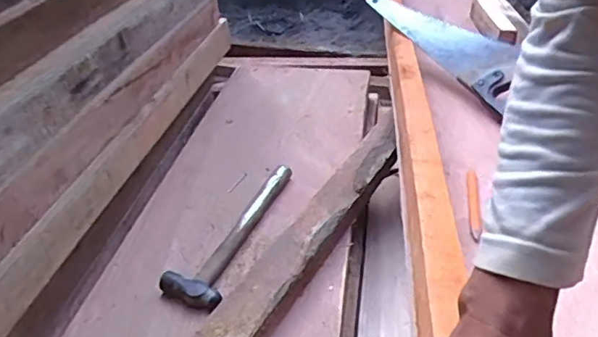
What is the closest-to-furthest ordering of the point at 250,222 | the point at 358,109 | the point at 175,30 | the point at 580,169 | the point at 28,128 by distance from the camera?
the point at 580,169
the point at 28,128
the point at 250,222
the point at 175,30
the point at 358,109

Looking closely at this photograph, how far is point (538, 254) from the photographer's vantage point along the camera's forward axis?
304 mm

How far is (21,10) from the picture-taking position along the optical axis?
591 mm

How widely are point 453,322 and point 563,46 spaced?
0.22 m

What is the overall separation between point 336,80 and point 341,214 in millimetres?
485

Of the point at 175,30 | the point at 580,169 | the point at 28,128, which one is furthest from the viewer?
the point at 175,30

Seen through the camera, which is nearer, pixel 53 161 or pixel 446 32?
pixel 53 161

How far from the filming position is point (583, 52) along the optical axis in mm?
307

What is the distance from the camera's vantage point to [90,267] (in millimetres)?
747

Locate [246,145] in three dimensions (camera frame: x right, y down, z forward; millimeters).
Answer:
(-90, -40, 919)

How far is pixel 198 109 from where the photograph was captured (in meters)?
1.08

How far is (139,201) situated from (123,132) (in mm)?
155

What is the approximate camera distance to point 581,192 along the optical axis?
1.004 feet

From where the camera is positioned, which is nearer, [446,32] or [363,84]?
[446,32]

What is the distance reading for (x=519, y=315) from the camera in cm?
29.9

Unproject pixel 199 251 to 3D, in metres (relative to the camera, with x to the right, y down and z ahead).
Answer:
(-0.134, 0.112, 0.722)

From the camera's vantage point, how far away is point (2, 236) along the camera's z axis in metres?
0.54

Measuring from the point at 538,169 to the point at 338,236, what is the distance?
41.0 cm

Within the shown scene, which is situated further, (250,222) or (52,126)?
(250,222)

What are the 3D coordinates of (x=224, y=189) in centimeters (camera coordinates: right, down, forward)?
(-11.6, 3.3, 83.3)

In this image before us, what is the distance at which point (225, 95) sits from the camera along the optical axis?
1098 millimetres

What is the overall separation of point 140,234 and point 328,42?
4.475ft

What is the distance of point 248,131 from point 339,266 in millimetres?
359
